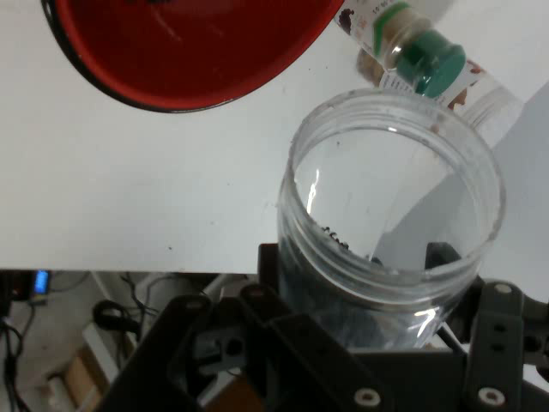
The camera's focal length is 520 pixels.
point (89, 257) observed depth: 0.406 m
estimated 3D distance, point (89, 257) to point (195, 87): 0.205 m
point (9, 263) ↔ point (64, 289) distance: 1.048 m
depth reading for point (64, 289): 1.327 m
camera depth of point (61, 265): 0.391 m
point (295, 347) distance from lens: 0.107 m
closest to lens, point (78, 64) or point (9, 263): Point (78, 64)
depth to point (195, 87): 0.260 m
